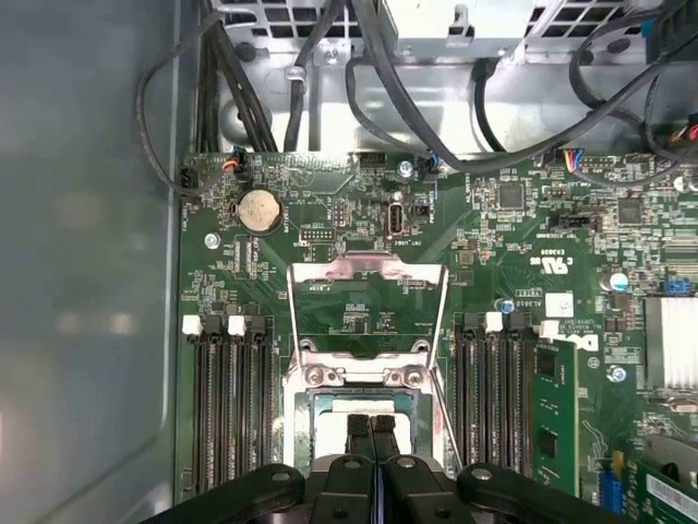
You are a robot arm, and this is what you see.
[request] Guess how far pixel (445, 149) is from the lens.
[reply] approx. 183 mm
[request] Guess how far pixel (242, 159) is from the lens.
[reply] approx. 199 mm
[request] Guess how far pixel (486, 368) is from the lens.
[reply] approx. 203 mm
